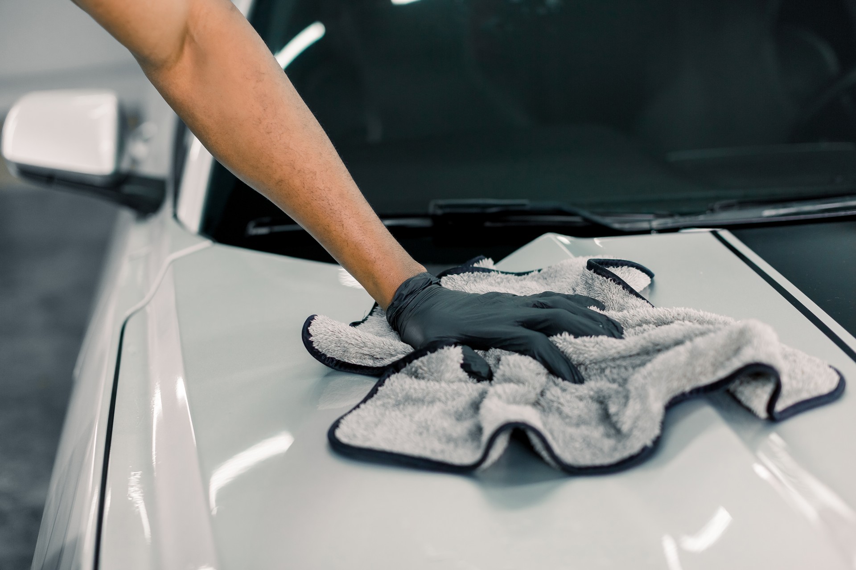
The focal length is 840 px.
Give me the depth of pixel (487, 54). Approx. 1056 millimetres
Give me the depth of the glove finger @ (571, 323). Approx. 669 millimetres
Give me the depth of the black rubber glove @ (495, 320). Approx. 688 millimetres
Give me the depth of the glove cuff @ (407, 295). Approx. 734 millimetres
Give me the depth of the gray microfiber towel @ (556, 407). Approx. 616 millimetres
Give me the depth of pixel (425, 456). Approx. 581 millimetres
